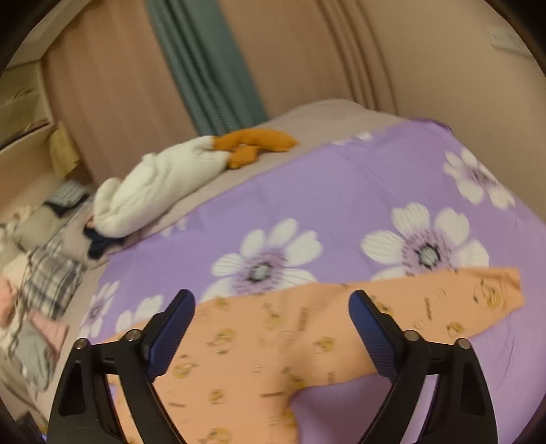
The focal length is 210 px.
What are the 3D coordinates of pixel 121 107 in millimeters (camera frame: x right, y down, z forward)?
(-1026, -869, 958)

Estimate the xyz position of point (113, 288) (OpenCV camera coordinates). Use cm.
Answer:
(-52.4, 17.6, 53.2)

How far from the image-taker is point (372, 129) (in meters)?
0.520

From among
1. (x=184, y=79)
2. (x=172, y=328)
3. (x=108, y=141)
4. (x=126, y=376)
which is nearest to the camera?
(x=126, y=376)

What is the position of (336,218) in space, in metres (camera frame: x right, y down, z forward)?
(0.127, -0.033, 0.405)

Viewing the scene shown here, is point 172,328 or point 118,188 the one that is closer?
point 172,328

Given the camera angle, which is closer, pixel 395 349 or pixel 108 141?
pixel 395 349

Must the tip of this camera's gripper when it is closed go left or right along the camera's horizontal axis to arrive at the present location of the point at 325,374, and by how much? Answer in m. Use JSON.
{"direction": "right", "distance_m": 0.060}

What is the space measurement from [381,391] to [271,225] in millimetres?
387

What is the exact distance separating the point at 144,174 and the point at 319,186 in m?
0.537

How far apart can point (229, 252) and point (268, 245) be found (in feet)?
0.308

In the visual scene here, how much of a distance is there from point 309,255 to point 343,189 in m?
0.184

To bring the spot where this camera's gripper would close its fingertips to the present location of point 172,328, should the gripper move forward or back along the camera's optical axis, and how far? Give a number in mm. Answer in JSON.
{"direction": "back", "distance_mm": 49}

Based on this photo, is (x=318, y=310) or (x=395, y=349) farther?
(x=318, y=310)

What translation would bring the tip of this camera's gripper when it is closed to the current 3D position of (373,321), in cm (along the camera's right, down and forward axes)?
(4.3, 0.2, -4.9)

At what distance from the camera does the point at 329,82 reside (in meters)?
1.006

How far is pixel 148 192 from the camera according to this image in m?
0.562

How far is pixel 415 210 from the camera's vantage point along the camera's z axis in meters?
0.337

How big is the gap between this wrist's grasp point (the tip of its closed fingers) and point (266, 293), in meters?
0.208

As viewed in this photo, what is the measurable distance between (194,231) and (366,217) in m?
0.452

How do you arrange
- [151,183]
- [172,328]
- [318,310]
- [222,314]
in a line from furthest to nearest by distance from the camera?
[151,183]
[222,314]
[318,310]
[172,328]

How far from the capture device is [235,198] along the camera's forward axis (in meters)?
0.546

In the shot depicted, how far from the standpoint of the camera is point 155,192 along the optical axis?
57.2cm

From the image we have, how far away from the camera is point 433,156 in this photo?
403 millimetres

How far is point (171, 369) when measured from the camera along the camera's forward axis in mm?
266

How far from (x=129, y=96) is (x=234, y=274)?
1.423 meters

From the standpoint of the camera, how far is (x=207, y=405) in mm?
205
